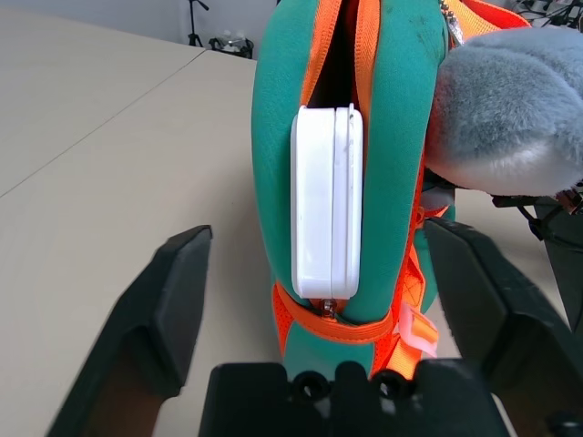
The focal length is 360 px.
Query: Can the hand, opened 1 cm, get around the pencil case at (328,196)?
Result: no
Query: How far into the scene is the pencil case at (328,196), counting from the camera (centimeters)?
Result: ~15.1 cm
